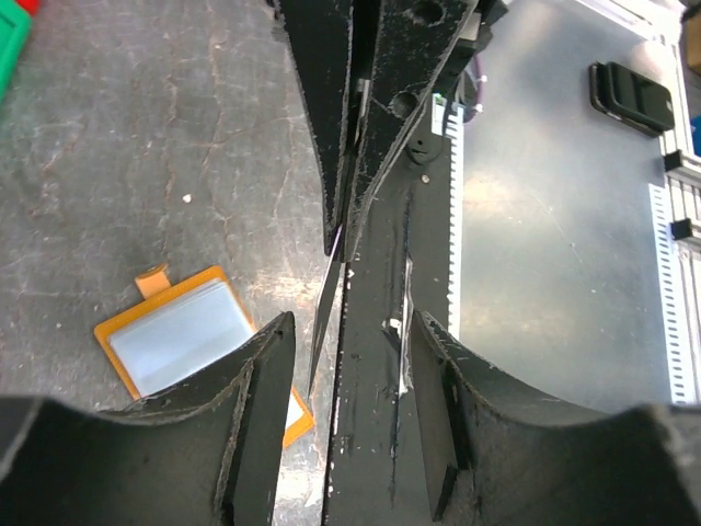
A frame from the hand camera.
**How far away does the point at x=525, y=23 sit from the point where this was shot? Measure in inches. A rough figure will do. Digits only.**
24

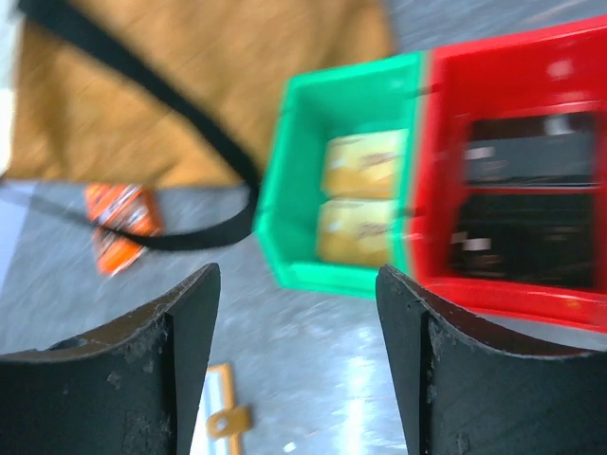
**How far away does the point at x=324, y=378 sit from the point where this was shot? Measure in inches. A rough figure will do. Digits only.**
13

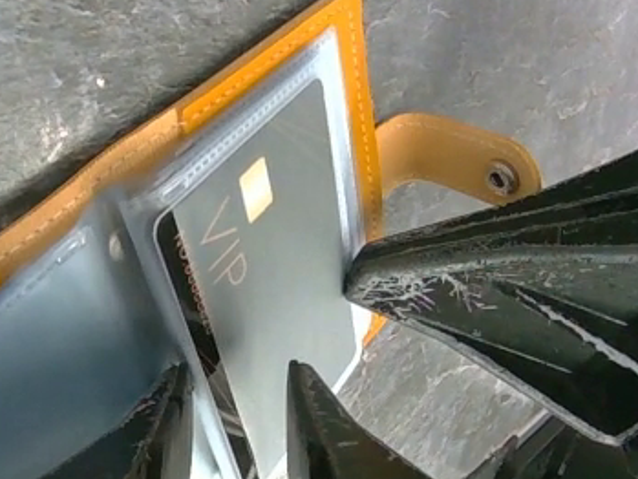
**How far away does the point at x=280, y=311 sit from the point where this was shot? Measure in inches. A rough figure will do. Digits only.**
6

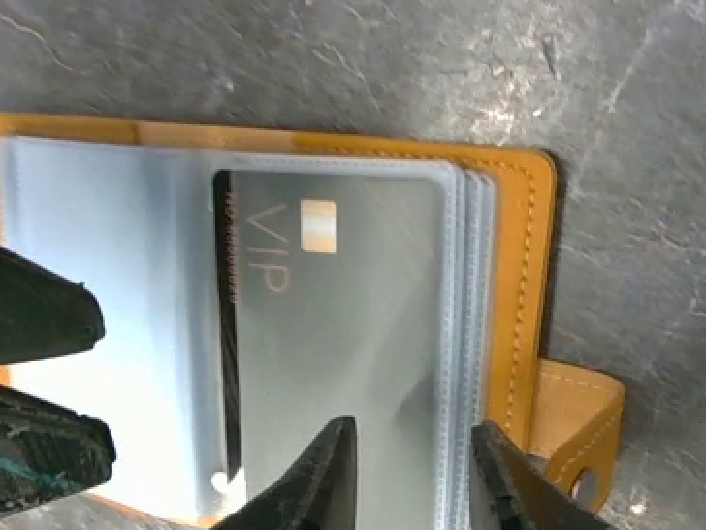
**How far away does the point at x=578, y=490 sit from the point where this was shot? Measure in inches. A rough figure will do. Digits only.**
5

